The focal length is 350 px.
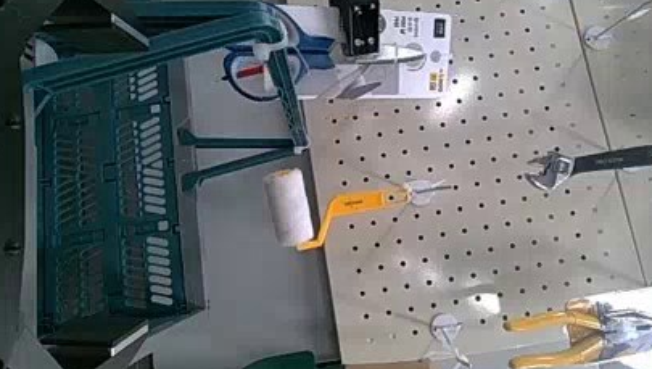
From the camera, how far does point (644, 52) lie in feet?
1.583

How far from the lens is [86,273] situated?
0.323 m

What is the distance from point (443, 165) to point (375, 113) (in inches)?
4.52

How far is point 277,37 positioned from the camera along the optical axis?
0.155 metres

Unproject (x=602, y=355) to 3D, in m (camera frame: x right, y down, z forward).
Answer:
(0.290, 0.180, 0.365)

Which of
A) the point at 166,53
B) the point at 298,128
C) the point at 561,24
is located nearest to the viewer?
the point at 166,53

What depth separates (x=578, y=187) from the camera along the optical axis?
0.462m

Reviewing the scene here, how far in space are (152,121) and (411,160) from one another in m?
0.316

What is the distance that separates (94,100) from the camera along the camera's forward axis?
13.57 inches

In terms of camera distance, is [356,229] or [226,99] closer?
[356,229]

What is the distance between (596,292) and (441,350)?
0.212m

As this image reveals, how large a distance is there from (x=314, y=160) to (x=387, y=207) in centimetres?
11.5

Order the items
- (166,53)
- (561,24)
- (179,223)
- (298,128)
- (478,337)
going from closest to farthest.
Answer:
(166,53), (298,128), (179,223), (478,337), (561,24)

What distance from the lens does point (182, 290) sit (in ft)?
1.025

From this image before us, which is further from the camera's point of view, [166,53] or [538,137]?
[538,137]

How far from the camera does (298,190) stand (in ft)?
1.251

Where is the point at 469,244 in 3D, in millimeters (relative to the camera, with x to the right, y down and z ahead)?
(187, 78, 455)

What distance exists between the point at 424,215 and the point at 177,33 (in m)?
0.384

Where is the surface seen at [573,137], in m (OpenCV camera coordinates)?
(0.334, -0.063, 0.470)

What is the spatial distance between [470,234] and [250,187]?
0.308 m

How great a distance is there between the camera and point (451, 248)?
0.455 metres

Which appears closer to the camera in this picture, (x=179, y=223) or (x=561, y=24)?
(x=179, y=223)

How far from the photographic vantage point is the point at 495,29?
492 millimetres
